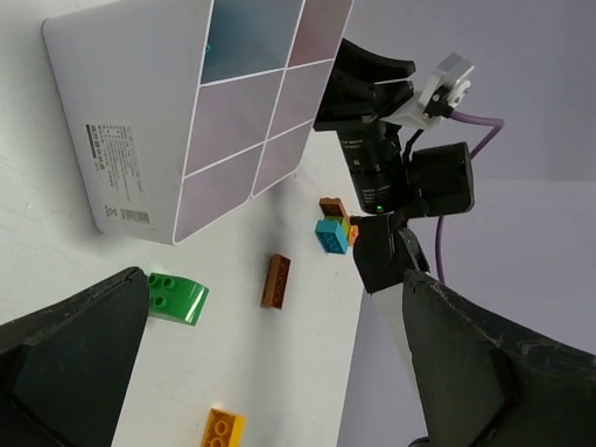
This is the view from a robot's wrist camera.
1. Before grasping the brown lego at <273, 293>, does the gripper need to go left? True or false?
True.
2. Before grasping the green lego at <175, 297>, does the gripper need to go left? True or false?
True.
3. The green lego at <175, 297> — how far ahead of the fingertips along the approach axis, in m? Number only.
0.102
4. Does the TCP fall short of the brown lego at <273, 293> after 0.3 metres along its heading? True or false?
False.
